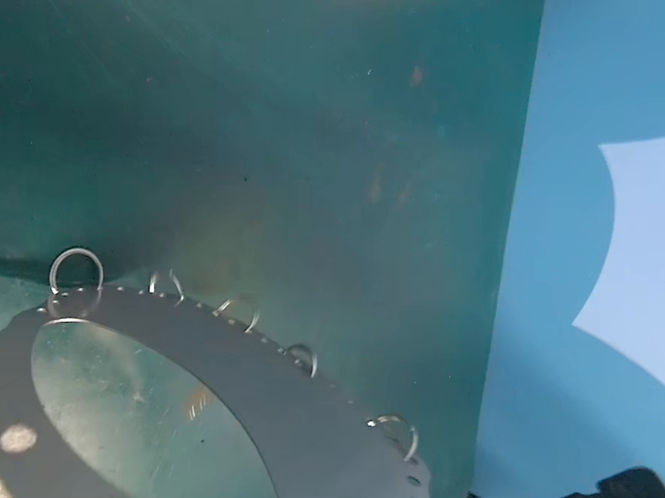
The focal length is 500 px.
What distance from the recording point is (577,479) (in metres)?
0.680

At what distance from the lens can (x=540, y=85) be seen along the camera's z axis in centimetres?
69.9

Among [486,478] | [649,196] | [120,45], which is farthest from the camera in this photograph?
[486,478]

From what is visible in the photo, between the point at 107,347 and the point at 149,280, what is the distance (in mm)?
36

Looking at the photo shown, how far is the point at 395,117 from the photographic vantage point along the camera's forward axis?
0.420m

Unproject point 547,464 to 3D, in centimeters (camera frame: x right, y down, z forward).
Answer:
(26.7, 26.0, 69.8)

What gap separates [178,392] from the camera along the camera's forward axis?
0.265 m

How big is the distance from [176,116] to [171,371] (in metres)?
0.125

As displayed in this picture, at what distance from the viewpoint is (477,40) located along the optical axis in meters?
0.533

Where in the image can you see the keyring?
(322, 436)

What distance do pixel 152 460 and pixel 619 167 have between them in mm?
636

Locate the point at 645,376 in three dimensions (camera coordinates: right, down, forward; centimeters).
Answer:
(35.6, 14.0, 65.3)

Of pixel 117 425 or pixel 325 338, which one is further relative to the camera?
pixel 325 338

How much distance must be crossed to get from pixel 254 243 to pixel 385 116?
0.165 metres

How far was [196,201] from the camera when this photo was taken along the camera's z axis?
10.26 inches

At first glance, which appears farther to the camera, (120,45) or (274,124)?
(274,124)

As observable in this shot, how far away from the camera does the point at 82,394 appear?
218 millimetres

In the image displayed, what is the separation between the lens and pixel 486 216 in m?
0.621
